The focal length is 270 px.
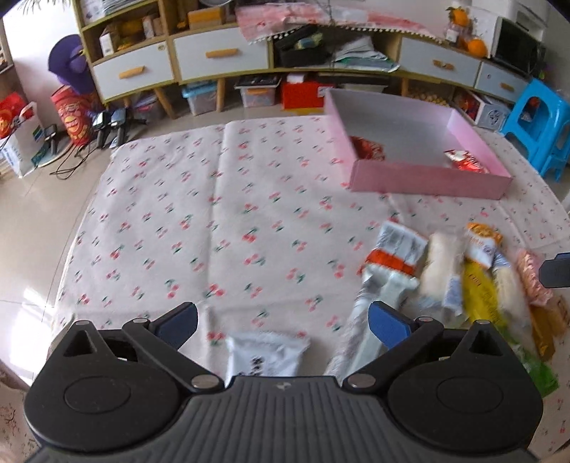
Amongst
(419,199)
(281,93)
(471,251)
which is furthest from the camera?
(281,93)

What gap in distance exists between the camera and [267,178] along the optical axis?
304 millimetres

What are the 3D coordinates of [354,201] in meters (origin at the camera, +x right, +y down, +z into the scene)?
(0.078, -0.044, 0.278)

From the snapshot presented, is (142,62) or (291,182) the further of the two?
(142,62)

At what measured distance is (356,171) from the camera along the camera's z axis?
264mm

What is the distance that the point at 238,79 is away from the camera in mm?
974

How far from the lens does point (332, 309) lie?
0.692 feet

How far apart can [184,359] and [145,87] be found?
46.92 inches

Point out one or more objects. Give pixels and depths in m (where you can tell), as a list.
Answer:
- silver-and-red packet (395,249): 0.230 m
- pink box (427,185): 0.277 m
- cloth (213,213): 0.275 m
- white packet (265,356): 0.177 m
- blue stool (538,124)

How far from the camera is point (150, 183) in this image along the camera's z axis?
311 mm

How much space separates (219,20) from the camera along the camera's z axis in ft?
2.308

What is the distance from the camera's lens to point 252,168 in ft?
1.038

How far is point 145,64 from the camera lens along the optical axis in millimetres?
783

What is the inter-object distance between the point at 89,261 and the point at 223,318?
0.588 ft

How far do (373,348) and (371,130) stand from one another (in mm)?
328

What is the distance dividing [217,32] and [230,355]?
3.426 feet

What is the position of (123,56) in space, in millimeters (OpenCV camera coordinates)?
(-641, -749, 722)

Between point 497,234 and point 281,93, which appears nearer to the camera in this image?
point 497,234
